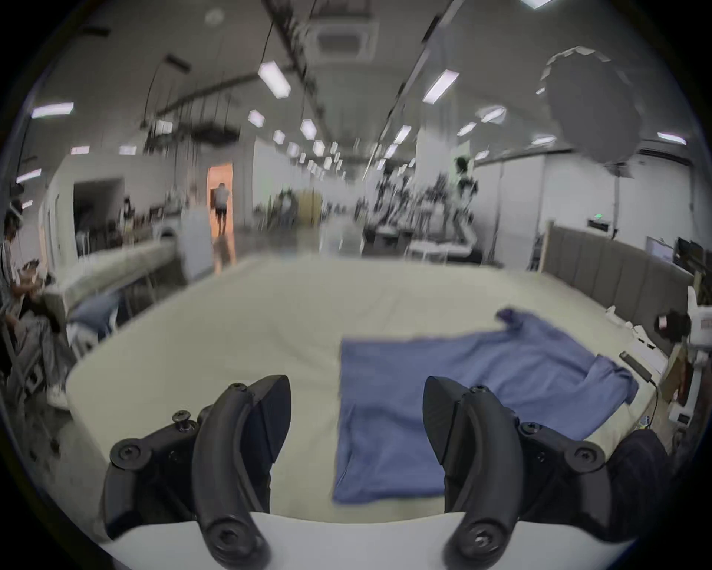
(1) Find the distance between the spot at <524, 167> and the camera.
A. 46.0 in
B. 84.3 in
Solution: B. 84.3 in
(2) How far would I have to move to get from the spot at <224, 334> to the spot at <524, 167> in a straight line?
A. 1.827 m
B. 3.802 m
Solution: B. 3.802 m
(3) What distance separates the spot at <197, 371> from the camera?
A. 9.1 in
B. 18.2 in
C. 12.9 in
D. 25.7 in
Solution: C. 12.9 in
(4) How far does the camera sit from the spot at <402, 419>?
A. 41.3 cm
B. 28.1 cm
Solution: B. 28.1 cm
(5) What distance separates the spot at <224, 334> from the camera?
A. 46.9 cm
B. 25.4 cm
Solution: A. 46.9 cm
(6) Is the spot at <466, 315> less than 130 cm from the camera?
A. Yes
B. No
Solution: A. Yes
